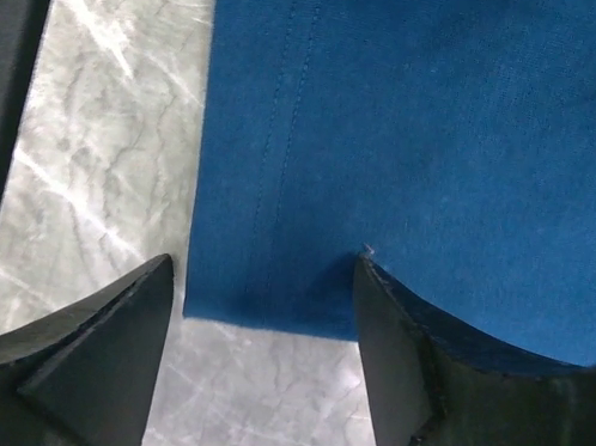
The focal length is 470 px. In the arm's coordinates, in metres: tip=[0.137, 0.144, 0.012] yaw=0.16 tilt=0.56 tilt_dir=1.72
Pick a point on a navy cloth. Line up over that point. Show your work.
Navy cloth: at (429, 97)
Where the gripper would land: (261, 261)
Error right in the image ≈ 0.049 m
Error up in the image ≈ 0.052 m
Image right, in the arm's axes = (cos(yaw), sin(yaw)) = (cos(0.16), sin(0.16)) = (0.987, 0.159)
Image up, in the arm's axes = (-sin(yaw), cos(yaw)) = (-0.159, 0.987)
Move = error right × image right + error up × image up = 0.049 × (0.987, 0.159) + 0.052 × (-0.159, 0.987) = (0.040, 0.059) m
Target = tip + move = (0.137, 0.144) + (0.040, 0.059) = (0.177, 0.203) m
Length of the move = √(0.040² + 0.059²) = 0.071 m
Lined up before the move (within 0.02 m)? 0.071 ≥ 0.02, so no
